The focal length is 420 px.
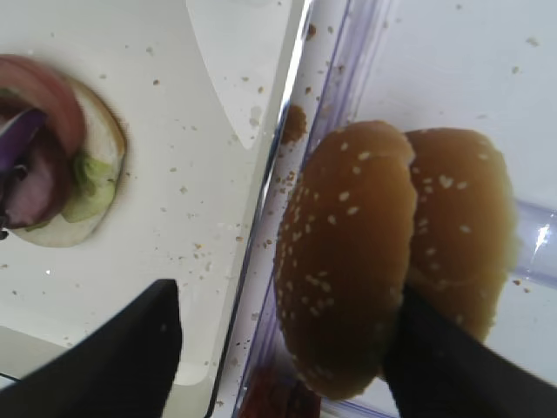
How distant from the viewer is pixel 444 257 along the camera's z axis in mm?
115

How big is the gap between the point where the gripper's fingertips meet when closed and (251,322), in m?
0.12

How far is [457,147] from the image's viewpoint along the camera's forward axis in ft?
0.40

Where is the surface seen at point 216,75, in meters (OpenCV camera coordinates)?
(-0.028, -0.053, 0.188)

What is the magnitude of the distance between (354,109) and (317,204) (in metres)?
0.08

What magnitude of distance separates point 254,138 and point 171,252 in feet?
0.26

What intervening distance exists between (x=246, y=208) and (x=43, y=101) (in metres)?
0.10

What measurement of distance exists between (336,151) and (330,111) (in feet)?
0.23

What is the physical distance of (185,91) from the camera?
0.19 m

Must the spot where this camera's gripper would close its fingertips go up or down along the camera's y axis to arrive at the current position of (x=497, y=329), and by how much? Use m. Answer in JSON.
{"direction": "down", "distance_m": 0.032}

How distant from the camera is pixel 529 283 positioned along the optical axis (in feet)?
0.65

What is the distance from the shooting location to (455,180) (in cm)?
11.7

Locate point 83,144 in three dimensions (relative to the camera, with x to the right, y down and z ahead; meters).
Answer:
(-0.089, -0.023, 0.192)

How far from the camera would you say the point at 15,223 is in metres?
0.19

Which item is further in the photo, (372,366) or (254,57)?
(254,57)

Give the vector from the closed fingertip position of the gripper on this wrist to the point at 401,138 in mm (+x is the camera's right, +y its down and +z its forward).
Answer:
(34, -49, 1)

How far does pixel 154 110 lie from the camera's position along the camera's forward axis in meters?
0.20

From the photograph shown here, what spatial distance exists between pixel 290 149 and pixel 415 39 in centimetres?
6.9

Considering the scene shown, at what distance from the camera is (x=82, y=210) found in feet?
0.66

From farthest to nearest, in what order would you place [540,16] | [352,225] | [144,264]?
[144,264] → [540,16] → [352,225]

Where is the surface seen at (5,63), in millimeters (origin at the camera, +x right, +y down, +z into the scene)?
(-115, -55, 178)

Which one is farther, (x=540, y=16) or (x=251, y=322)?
(x=251, y=322)

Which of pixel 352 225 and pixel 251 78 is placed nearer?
pixel 352 225

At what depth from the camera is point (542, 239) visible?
18.9 cm

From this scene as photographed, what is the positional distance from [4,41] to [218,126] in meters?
0.11

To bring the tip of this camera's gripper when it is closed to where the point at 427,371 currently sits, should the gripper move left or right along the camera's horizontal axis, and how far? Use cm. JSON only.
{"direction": "right", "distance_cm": 3.0}

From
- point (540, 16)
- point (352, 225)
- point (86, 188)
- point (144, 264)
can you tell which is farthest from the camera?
point (144, 264)
